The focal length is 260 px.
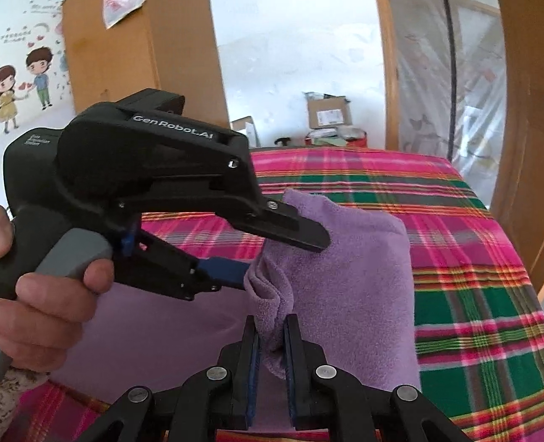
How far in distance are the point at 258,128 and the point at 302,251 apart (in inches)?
60.53

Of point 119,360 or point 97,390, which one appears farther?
point 119,360

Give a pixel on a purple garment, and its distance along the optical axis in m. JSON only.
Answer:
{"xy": [342, 285], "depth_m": 0.140}

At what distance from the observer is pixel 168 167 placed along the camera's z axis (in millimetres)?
102

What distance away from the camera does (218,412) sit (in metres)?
0.058

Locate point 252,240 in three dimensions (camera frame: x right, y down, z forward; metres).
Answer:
(-0.022, 0.022, 0.293)

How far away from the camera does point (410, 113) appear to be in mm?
1410

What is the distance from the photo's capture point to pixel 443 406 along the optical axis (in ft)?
0.349

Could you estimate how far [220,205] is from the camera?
4.66 inches

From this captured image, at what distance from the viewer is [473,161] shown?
1.364m

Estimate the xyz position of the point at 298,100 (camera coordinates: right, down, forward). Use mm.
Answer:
(151, -698, 1380)

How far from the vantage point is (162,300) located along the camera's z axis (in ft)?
0.736

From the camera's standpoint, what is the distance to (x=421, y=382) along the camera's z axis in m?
0.127

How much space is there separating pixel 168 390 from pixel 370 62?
4.902ft

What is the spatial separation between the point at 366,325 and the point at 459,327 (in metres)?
0.109

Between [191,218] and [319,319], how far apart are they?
28.2 cm

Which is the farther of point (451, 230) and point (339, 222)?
point (451, 230)

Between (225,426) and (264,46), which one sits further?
(264,46)
